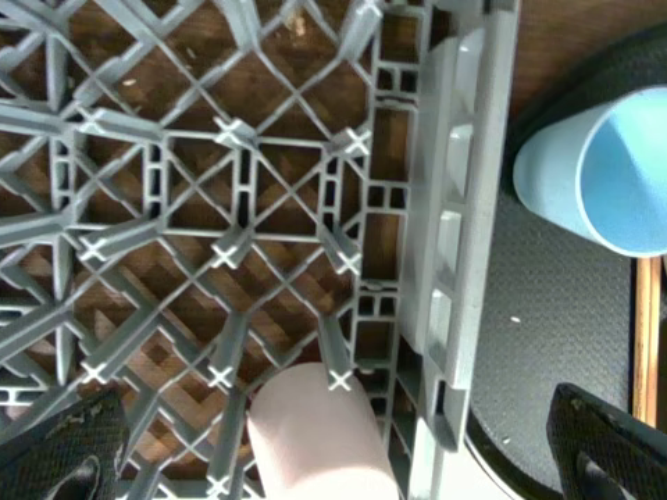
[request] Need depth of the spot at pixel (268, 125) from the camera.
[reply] 25.7 cm or so.
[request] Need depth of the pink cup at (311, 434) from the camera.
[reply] 21.8 cm or so.
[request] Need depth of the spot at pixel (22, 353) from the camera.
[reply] 26.7 cm or so.
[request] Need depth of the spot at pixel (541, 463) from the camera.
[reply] 32.5 cm or so.
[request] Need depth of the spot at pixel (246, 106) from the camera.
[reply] 26.0 cm or so.
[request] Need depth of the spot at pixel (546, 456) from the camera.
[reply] 32.4 cm or so.
